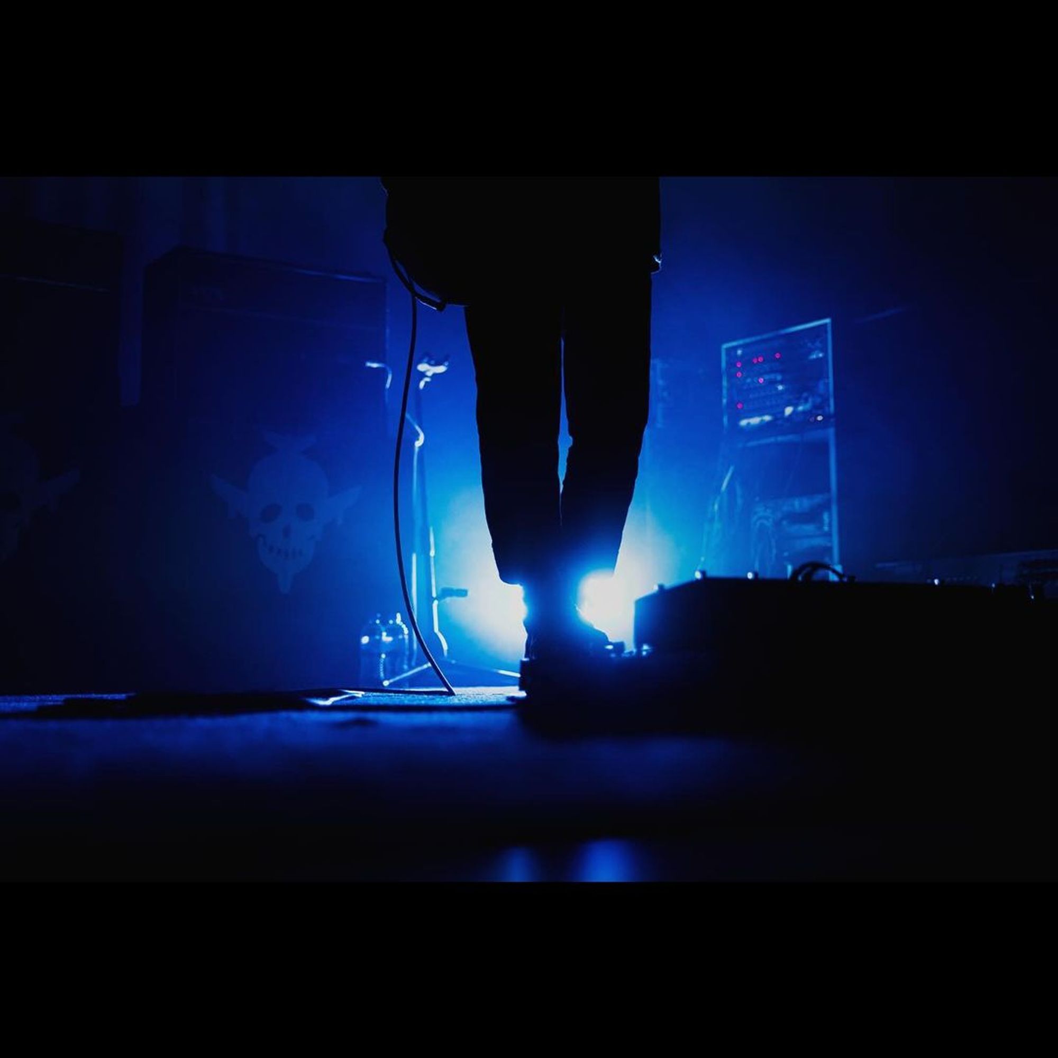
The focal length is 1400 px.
What's the camera's distance to the black guitar cable at (x=397, y=496)? Round it. Answer: About 3.0 meters from the camera.
